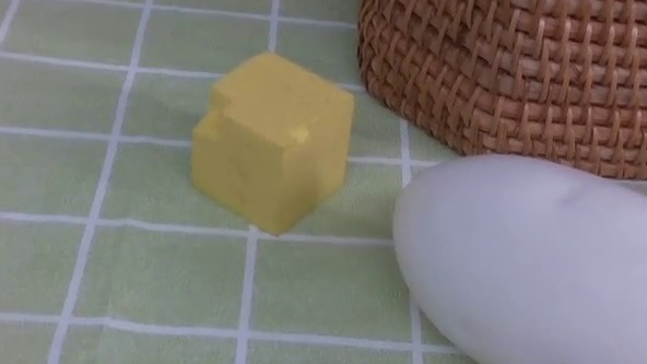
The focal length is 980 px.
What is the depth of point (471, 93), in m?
0.30
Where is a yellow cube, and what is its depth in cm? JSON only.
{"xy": [273, 131], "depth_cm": 26.8}
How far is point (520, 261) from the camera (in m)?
0.23
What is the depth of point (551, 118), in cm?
30.1
